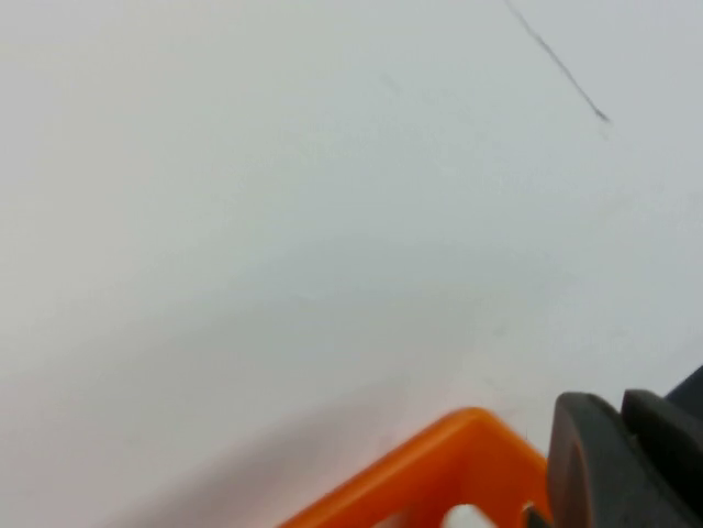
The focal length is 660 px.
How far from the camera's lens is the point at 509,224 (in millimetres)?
239

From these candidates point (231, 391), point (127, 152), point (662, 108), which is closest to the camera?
point (127, 152)

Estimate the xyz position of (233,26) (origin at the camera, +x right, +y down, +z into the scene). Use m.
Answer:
(-0.025, -0.053, 0.144)

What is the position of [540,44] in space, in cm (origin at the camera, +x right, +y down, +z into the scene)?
(6.0, -7.1, 20.6)

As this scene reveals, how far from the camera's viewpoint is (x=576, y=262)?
27.8cm

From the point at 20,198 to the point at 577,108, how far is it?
180 mm

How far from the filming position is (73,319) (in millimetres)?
154

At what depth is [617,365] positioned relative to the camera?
0.35m

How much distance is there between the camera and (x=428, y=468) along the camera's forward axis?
268mm

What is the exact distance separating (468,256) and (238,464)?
0.10 m

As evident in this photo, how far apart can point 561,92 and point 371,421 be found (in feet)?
0.44

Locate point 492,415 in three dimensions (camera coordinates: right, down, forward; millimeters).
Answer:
(60, 59, 276)

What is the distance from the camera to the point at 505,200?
0.761 ft

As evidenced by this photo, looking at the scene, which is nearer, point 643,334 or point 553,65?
point 553,65

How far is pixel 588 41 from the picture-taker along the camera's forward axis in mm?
218

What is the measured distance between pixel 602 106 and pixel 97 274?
0.598ft

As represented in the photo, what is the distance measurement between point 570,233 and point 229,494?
0.532 feet

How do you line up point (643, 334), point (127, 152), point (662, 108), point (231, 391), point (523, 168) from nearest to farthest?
point (127, 152), point (231, 391), point (523, 168), point (662, 108), point (643, 334)

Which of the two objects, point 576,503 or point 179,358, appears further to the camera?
point 179,358

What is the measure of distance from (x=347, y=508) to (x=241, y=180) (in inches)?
5.43

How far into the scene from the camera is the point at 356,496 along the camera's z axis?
0.807 feet

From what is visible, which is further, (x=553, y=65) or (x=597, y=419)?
(x=553, y=65)

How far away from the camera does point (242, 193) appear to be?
0.545 ft
